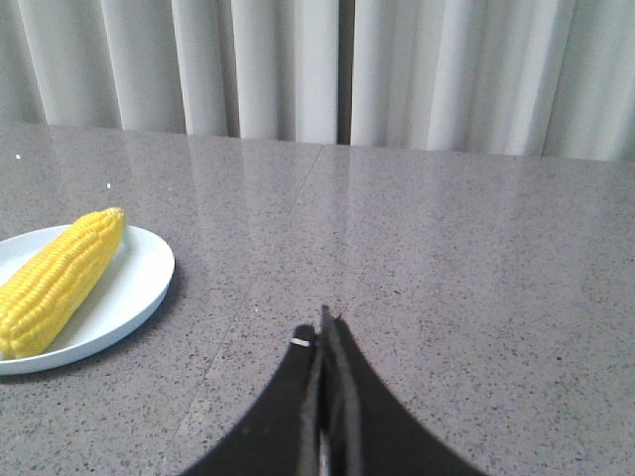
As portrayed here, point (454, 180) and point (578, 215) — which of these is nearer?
point (578, 215)

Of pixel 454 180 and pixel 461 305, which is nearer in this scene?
pixel 461 305

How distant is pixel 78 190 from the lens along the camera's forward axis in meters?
0.590

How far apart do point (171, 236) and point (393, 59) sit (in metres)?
0.401

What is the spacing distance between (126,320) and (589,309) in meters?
0.354

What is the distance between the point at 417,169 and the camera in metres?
0.653

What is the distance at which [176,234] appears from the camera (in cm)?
49.5

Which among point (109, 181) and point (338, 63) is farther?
point (338, 63)

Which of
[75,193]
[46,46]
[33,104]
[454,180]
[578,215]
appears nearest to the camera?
[578,215]

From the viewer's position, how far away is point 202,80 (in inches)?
29.05

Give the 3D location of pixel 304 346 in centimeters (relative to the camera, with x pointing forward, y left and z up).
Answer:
(9.9, 0.2, -2.4)

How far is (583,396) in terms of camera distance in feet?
1.031

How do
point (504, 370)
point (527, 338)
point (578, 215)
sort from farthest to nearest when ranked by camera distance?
point (578, 215), point (527, 338), point (504, 370)

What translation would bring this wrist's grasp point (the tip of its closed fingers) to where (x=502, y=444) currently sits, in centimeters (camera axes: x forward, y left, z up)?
(16.7, -10.5, -9.4)

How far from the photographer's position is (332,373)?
8.9 cm

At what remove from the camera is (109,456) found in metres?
0.276

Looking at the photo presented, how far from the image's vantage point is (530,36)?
63.4 centimetres

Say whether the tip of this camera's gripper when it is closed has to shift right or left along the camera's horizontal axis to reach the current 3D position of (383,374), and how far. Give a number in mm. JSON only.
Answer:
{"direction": "right", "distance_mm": 44}

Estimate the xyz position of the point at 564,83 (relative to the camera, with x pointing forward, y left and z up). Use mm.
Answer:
(666, -337, 193)

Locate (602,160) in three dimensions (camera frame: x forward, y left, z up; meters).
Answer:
(0.692, -0.405, 0.093)

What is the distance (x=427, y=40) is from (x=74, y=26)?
1.714ft

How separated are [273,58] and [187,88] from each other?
0.455 feet

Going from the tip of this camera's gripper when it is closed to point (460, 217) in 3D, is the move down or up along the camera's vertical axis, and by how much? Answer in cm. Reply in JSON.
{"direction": "up", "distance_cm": 4.1}

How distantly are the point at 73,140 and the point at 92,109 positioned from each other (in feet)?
0.275

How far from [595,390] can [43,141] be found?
30.14 inches

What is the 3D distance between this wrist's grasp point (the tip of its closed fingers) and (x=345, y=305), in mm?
280

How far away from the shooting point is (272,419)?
0.075 metres
